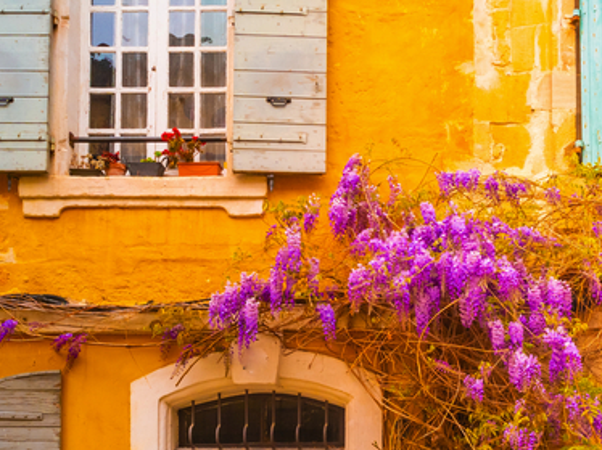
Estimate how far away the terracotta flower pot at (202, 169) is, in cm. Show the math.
Edges: (177, 168), (222, 168)
Real size ≈ 24.2 cm
Size in the image = 222 - 177 = 45 px
Focal length ≈ 940 px
Distance from the camera = focal length · real size / size in the image = 940 · 24.2 / 45 = 505.5 cm
